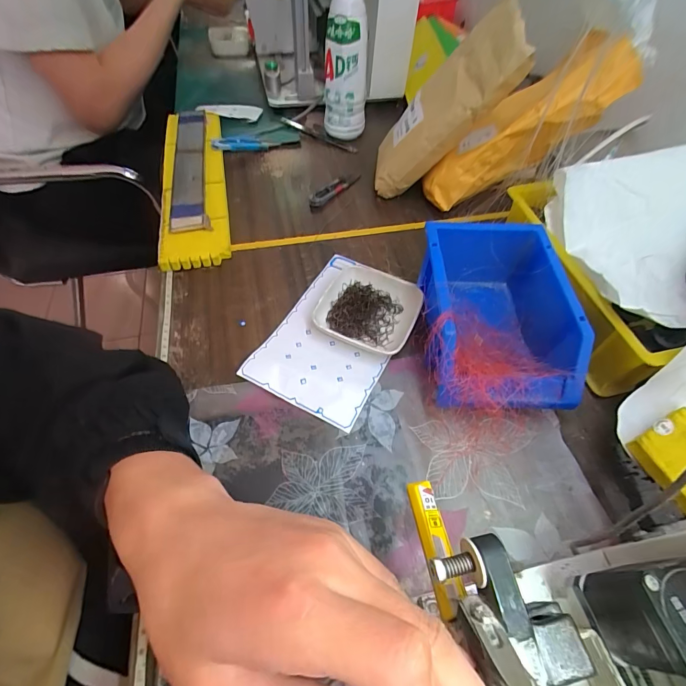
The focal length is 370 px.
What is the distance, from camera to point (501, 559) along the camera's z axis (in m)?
0.16

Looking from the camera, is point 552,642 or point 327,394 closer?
point 552,642

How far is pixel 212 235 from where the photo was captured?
455 mm

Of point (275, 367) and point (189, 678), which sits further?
point (275, 367)

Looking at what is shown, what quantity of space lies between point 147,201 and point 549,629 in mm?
813

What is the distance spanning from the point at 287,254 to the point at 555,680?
42.5 centimetres

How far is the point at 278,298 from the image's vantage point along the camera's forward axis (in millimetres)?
412

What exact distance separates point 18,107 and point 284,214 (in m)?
0.48

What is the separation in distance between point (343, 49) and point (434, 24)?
422mm

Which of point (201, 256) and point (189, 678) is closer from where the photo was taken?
point (189, 678)

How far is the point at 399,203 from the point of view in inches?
20.44

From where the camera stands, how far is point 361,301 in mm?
402

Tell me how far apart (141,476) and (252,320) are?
22.0 cm

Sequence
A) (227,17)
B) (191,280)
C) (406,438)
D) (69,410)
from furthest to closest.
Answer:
(227,17) > (191,280) > (406,438) > (69,410)

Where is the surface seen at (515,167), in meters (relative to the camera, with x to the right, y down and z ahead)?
(0.217, -0.221, 0.468)

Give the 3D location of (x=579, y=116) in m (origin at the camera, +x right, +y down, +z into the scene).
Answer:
(0.260, -0.249, 0.407)

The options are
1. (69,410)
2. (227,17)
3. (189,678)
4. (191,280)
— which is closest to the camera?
(189,678)

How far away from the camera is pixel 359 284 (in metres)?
0.42

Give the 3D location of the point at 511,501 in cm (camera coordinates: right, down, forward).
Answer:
(13.7, 12.8, 30.1)

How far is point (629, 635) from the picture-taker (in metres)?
0.19

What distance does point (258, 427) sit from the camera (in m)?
0.33

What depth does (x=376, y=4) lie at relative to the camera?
0.67 meters

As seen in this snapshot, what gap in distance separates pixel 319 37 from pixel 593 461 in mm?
820
